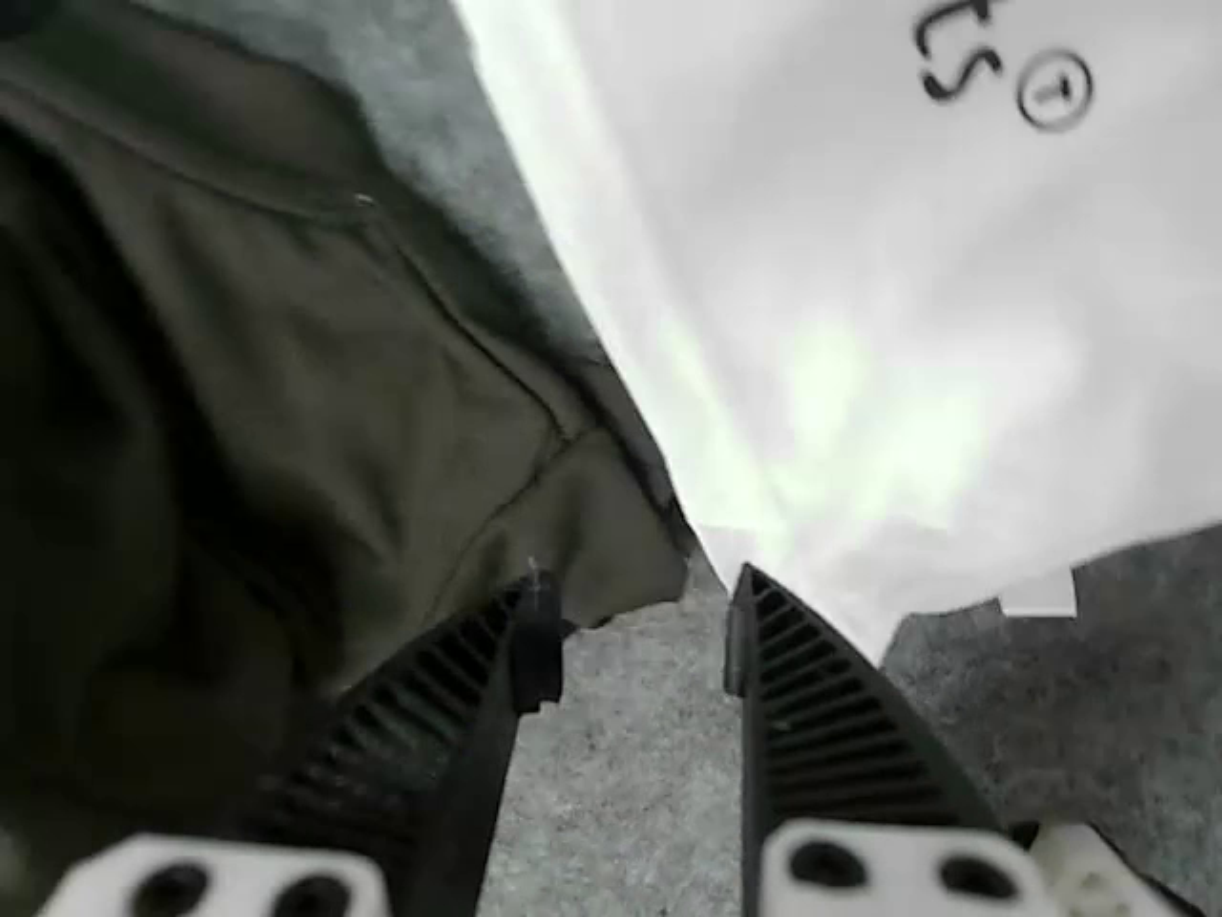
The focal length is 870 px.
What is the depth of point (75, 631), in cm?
14.5
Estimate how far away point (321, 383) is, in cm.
16.6
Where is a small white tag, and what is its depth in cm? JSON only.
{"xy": [1043, 595], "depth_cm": 17.9}
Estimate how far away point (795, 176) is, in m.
0.160
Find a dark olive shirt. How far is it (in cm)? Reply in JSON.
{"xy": [249, 383], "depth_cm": 16.2}
